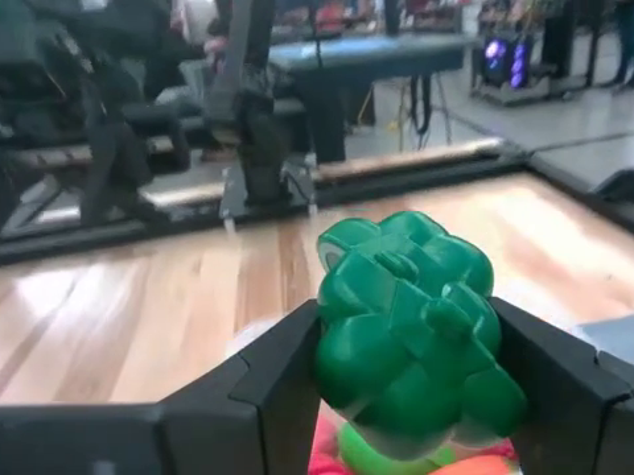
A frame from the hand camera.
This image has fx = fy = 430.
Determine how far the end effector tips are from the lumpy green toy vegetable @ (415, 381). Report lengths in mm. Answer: 31 millimeters.
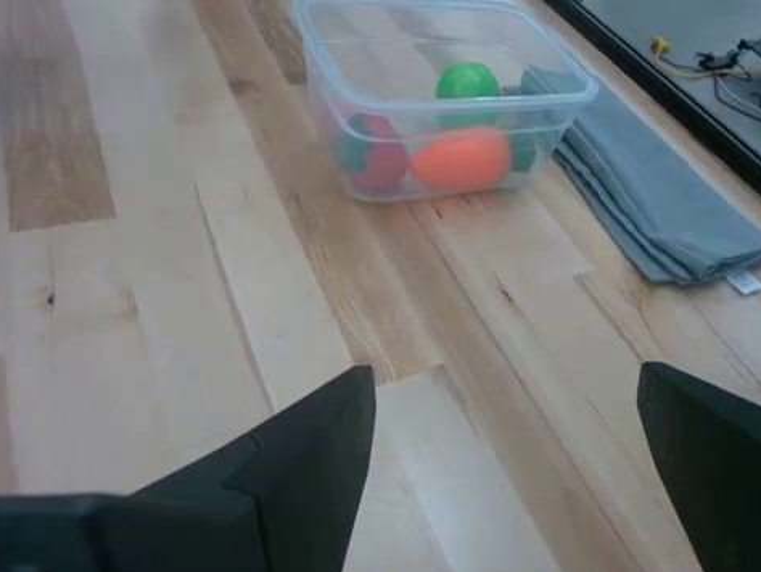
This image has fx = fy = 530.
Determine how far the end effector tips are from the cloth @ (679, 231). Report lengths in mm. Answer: 318 millimeters.
